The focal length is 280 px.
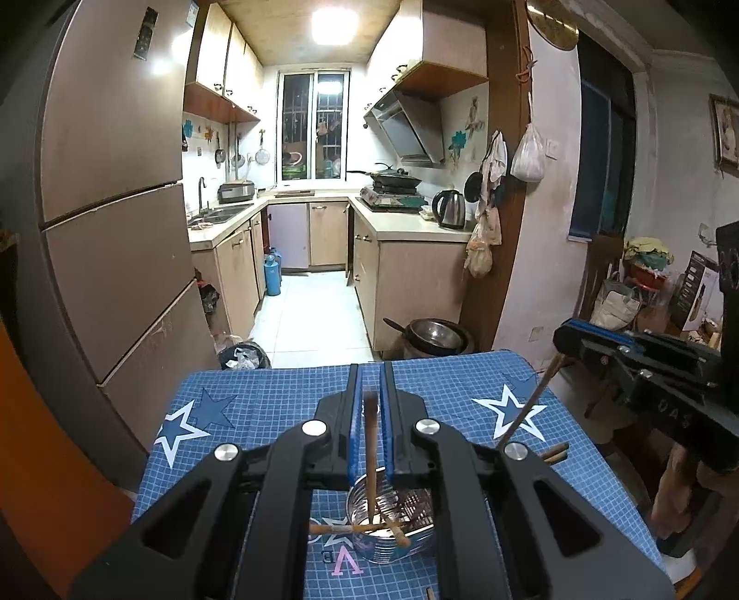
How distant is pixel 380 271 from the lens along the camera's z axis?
139.5 centimetres

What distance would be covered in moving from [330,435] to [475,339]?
1.548 metres

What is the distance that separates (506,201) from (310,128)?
98.05 inches

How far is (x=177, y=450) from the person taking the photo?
0.343m

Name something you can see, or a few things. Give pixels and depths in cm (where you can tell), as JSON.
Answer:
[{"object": "round metal holder", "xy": [377, 549], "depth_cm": 19.8}, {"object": "blue star mat", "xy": [259, 406], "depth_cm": 46.0}, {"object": "bin", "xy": [243, 355], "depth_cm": 128.9}, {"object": "brown chopstick", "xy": [369, 443]}]

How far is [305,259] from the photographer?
2.766 meters

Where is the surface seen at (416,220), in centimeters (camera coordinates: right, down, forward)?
(26.3, -50.0, 160.4)

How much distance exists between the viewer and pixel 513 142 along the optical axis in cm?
95.1

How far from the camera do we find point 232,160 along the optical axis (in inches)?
95.64

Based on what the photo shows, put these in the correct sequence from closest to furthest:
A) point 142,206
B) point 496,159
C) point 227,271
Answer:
1. point 142,206
2. point 496,159
3. point 227,271

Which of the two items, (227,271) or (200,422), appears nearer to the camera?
(200,422)

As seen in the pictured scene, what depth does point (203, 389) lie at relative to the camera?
18.80 inches

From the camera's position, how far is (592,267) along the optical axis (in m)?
1.262

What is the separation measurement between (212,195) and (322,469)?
110.13 inches

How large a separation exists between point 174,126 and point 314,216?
2003 mm

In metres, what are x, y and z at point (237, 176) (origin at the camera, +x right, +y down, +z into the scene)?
(-1.416, -1.363, 2.526)

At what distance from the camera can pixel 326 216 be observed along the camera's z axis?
2574mm

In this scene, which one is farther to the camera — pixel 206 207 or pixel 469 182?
pixel 206 207
